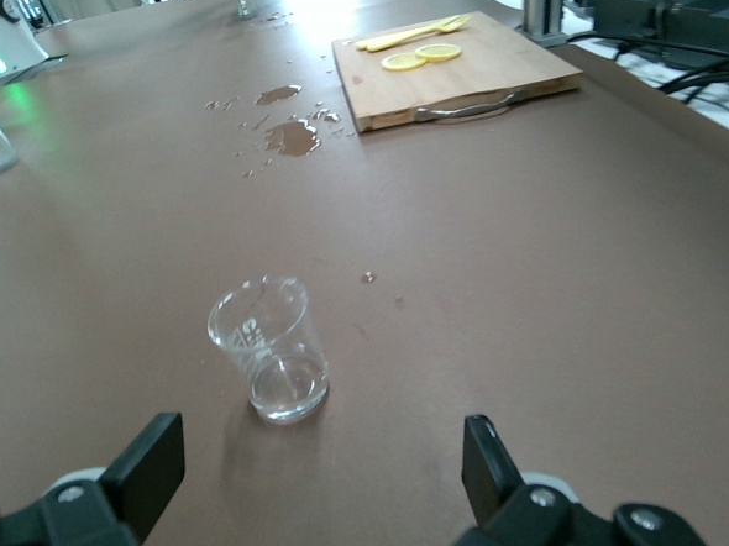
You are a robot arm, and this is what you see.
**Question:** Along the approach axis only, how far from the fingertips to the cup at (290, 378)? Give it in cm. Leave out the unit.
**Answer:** 9.0

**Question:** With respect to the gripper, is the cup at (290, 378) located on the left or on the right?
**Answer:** left

